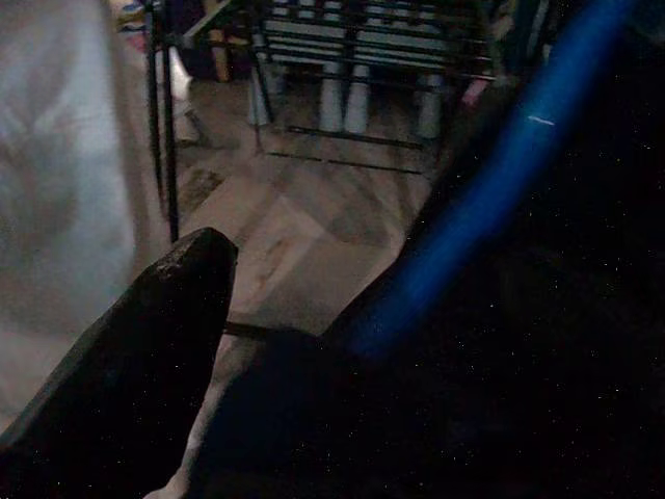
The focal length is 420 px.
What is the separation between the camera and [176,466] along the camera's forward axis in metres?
0.069

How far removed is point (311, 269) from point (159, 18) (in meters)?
0.541

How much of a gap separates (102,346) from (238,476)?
0.026 m

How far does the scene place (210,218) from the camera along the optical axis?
1012 millimetres

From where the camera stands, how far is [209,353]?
0.274ft

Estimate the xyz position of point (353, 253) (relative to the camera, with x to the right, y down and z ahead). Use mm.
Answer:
(52, 21, 964)

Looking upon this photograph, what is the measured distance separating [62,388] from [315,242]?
925mm

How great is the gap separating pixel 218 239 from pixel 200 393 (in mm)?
61

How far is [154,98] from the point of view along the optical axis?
0.656 metres

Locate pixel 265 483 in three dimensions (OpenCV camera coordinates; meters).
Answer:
(-0.009, 0.033, 0.057)

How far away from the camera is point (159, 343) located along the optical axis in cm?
6.6

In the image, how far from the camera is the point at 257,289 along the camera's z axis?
88.6cm

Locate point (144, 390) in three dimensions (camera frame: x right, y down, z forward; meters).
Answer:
(-0.028, 0.022, 0.063)

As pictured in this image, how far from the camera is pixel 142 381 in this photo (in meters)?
0.063

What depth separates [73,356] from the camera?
0.197 feet

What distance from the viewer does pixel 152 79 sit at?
642 millimetres
